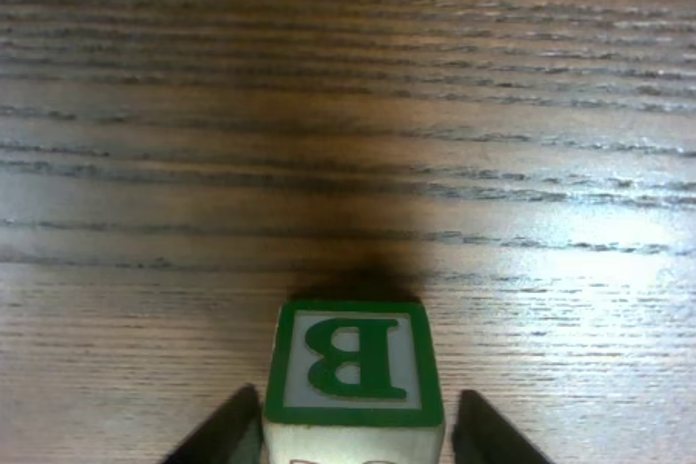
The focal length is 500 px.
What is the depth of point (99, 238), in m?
0.095
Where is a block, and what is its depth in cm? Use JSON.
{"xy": [354, 427], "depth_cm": 8.0}
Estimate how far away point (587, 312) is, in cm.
10.5
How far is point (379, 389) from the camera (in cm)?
8.4
